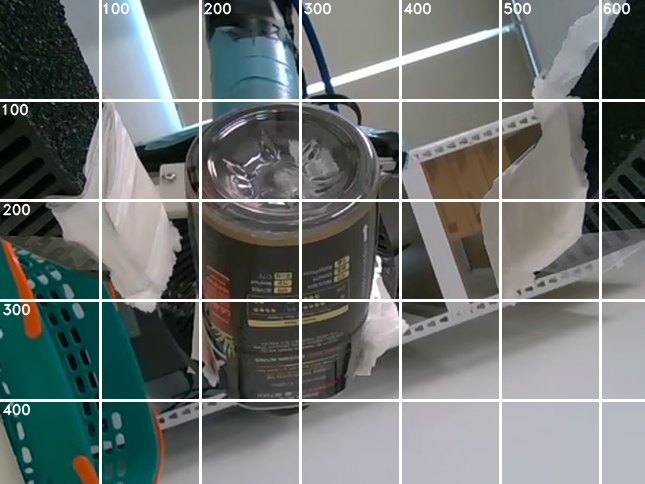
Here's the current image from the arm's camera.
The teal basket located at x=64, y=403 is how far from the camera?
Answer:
The depth is 1.6 feet.
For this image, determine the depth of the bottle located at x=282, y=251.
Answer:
The camera is 0.5 feet from the bottle located at x=282, y=251.
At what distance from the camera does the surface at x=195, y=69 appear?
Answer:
Roughly 8.2 feet from the viewpoint.
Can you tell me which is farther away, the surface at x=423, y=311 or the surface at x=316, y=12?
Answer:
Farther: the surface at x=316, y=12
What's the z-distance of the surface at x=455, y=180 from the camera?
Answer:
4.2 feet, roughly.
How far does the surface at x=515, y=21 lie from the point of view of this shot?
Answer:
The surface at x=515, y=21 sits about 8.7 feet away.
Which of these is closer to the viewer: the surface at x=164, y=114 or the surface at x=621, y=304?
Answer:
It looks like the surface at x=621, y=304 is nearer.
